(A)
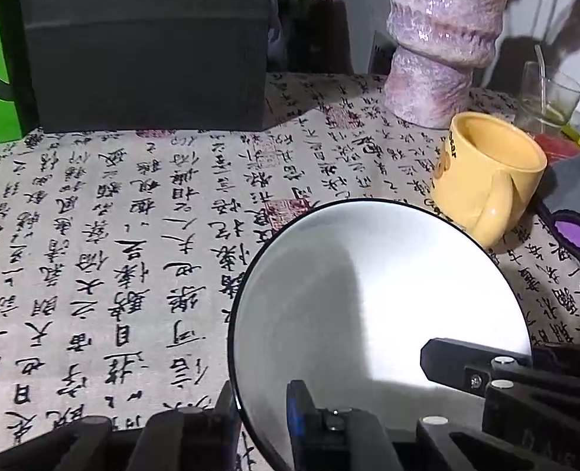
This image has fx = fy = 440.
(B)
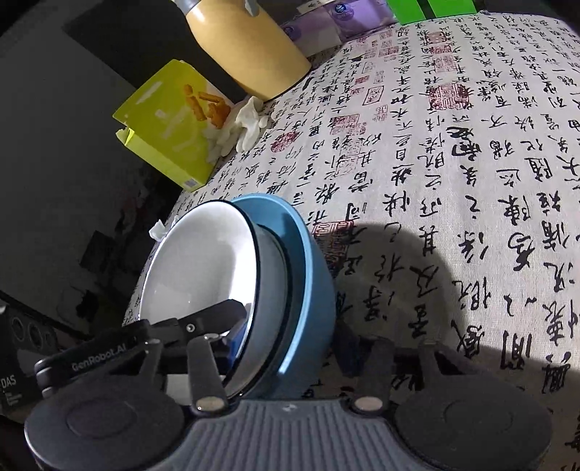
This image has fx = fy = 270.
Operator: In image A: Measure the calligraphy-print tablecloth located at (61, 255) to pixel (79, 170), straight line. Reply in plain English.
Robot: Around 4.6 in.
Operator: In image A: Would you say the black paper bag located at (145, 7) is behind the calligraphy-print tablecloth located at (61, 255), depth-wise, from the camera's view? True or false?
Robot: True.
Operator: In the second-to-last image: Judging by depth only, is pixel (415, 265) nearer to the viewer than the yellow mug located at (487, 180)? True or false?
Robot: True.
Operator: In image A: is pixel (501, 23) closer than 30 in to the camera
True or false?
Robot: True.
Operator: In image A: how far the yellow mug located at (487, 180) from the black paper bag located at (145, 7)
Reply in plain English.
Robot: Close to 13.5 in.
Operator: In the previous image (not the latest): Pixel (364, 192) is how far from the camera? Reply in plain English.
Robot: Maybe 15.5 in.
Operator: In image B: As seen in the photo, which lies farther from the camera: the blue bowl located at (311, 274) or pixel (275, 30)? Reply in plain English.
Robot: I'd go with pixel (275, 30).
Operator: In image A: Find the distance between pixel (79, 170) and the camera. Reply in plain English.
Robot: It's roughly 15.5 in from the lens.
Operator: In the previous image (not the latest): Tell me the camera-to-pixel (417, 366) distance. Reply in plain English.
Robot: Somewhere near 7.3 in.
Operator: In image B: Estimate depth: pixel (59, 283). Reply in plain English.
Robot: About 61.6 in from the camera.
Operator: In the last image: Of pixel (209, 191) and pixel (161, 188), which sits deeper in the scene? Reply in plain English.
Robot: Pixel (161, 188) is further away.
